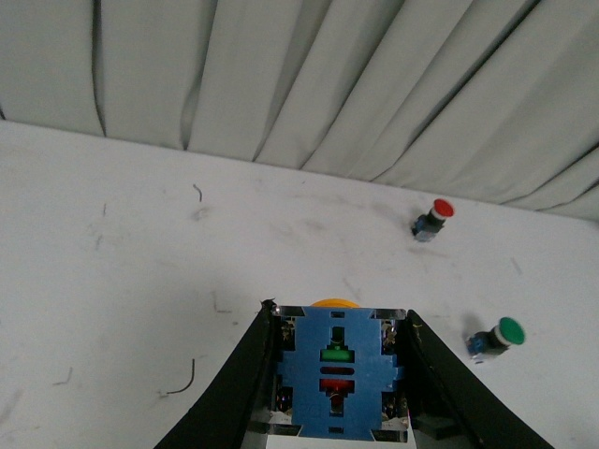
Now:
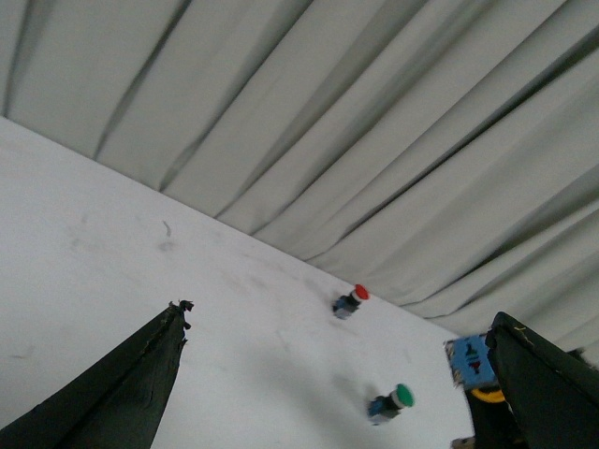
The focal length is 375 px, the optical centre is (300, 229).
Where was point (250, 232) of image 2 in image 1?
[298, 166]
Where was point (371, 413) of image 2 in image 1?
[471, 352]
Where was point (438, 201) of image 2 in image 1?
[535, 65]
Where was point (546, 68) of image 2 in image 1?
out of view
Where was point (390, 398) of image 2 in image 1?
[493, 334]
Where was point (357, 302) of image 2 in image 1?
[441, 220]
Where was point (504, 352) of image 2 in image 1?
on the gripper
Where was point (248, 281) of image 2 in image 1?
[302, 227]
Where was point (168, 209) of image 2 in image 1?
[197, 167]
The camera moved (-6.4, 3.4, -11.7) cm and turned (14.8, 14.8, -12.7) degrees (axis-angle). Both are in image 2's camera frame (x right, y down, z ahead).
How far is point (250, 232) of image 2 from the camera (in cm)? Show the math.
In image 1: (298, 166)
Lens distortion: small
Corrected for the turn = (298, 166) rotated by (-14.8, -14.8, 12.7) degrees = (203, 253)
Parallax in x = 203 - 250 = -47 px
Pixels from centre = 203 - 300 = -97 px
Depth = (focal length × move right - pixels from centre × move ahead) / parallax = (375 × (-6.4) - (-97) × (-11.7)) / (-47) = (-2400 - 1134.9) / (-47) = -3534.9 / (-47) = 75.2 cm
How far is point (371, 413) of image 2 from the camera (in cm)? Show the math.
In image 1: (471, 352)
Lens distortion: small
Corrected for the turn = (471, 352) rotated by (-14.8, -14.8, 12.7) degrees = (336, 485)
Parallax in y = 485 - 413 = 72 px
Pixels from centre = 485 - 229 = 256 px
Depth = (focal length × move down - pixels from centre × move ahead) / parallax = (375 × 3.4 - 256 × (-11.7)) / 72 = (1275 - (-2995.2)) / 72 = 4270.2 / 72 = 59.3 cm
